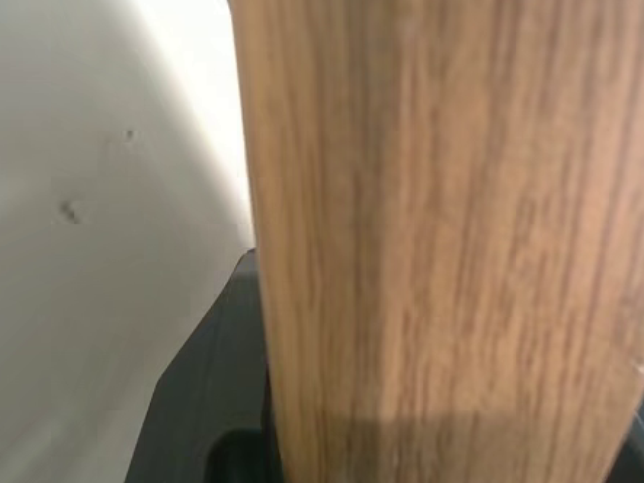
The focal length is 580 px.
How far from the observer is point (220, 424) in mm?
60

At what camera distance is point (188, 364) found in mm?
67

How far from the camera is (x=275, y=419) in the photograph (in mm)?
62

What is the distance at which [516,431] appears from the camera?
5.4 centimetres

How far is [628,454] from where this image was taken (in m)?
0.059
